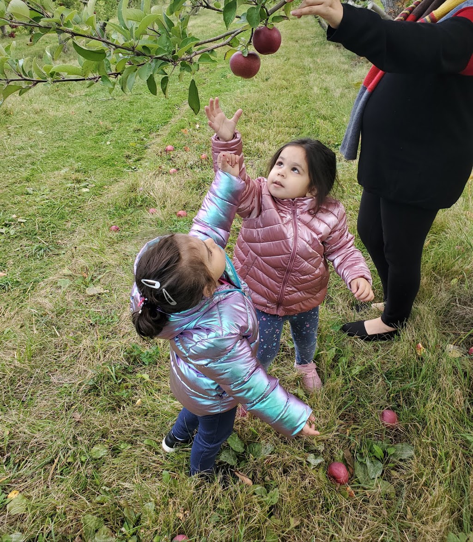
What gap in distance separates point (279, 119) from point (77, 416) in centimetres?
461

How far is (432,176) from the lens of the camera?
1532 mm

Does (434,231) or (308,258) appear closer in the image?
(308,258)

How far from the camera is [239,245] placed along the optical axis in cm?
187

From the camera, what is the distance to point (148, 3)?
1.03 meters

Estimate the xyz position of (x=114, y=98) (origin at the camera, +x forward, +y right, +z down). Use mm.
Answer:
(7594, -2375, -3366)

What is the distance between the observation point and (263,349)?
6.18 feet

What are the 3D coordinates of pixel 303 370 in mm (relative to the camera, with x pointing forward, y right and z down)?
(2129, 365, 544)

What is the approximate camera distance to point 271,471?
1.76m

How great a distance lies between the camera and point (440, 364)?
2.00 metres

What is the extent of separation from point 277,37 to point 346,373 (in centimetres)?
166

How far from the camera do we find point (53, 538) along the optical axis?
157 cm

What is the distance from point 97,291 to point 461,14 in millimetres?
2604

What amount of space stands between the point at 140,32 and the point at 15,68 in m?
0.45

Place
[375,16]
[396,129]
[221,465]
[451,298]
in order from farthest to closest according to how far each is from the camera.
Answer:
[451,298]
[221,465]
[396,129]
[375,16]

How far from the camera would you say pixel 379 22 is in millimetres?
945

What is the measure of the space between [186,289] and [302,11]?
29.9 inches

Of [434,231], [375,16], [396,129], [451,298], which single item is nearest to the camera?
[375,16]

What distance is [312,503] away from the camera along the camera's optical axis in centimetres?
165

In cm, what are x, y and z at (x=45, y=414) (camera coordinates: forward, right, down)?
(210, -103, 78)

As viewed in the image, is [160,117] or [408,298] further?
[160,117]

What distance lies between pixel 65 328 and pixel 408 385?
214cm

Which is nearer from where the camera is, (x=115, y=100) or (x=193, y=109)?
(x=193, y=109)
